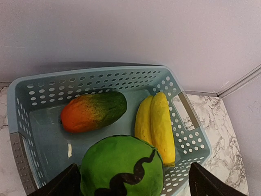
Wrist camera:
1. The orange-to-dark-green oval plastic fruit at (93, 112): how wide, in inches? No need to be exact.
about 2 inches
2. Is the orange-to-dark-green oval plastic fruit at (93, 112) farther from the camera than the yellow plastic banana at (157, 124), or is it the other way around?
the yellow plastic banana
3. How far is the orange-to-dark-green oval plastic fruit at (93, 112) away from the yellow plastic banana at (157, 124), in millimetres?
about 106 millimetres
